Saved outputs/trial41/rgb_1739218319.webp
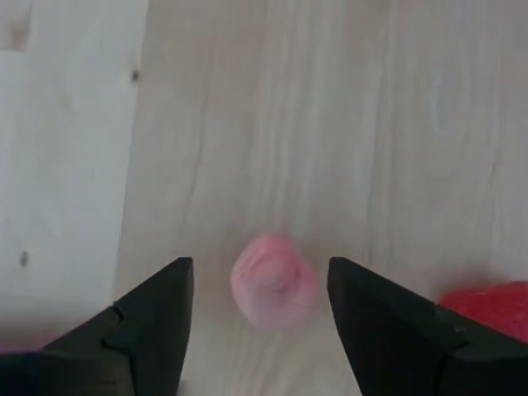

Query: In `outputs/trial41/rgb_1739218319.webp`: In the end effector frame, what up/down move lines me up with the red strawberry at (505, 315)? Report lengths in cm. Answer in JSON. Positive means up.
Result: {"up_cm": -1.7}
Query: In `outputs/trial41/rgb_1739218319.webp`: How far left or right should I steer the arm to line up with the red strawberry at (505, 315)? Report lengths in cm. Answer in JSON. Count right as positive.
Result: {"right_cm": 7.9}
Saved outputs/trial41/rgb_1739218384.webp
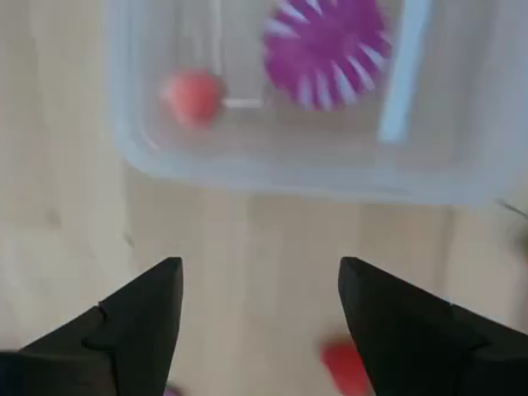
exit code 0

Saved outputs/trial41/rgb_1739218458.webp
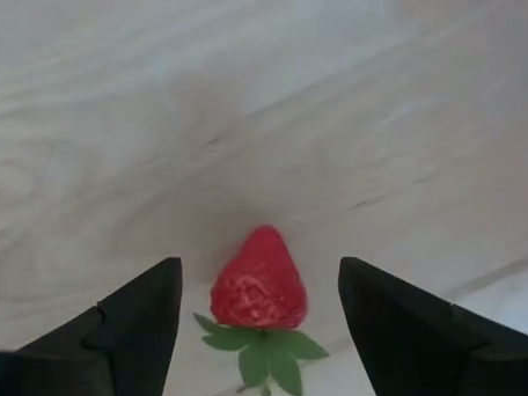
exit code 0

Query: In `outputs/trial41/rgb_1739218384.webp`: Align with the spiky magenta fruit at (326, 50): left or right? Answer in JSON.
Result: {"answer": "right"}
